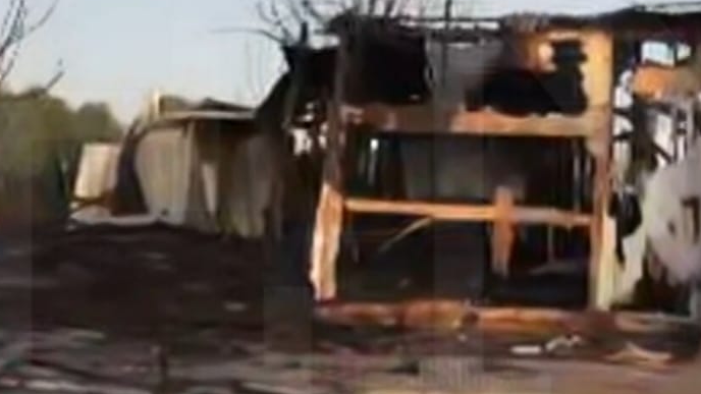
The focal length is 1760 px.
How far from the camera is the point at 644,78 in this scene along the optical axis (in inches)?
616

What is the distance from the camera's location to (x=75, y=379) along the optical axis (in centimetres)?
1158

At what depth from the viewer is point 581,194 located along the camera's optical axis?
1747 centimetres

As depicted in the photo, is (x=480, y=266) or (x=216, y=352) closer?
(x=216, y=352)

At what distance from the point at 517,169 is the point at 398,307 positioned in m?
3.32

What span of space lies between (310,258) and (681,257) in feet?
12.7

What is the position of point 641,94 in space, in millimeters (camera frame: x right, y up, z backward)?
(2648, 935, -15960)

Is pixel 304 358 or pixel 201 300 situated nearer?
pixel 304 358

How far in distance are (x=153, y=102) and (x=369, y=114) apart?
1117 centimetres

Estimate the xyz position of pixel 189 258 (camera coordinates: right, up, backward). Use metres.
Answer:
(-1.87, -0.71, -20.57)

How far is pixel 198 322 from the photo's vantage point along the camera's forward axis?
16.0 meters

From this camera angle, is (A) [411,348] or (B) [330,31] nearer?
(A) [411,348]

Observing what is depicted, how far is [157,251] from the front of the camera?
2116cm

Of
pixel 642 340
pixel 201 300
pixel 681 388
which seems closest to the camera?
pixel 681 388

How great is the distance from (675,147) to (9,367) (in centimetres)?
729

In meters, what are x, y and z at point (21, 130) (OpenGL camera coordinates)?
(-4.77, 0.96, -25.69)

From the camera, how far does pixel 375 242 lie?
1944 centimetres

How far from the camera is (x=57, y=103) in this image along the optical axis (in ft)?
88.2

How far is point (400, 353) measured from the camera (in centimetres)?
1397

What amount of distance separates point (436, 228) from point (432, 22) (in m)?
3.21

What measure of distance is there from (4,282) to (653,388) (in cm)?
811

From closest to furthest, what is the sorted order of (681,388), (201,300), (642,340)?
(681,388) → (642,340) → (201,300)

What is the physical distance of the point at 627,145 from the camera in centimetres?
1708
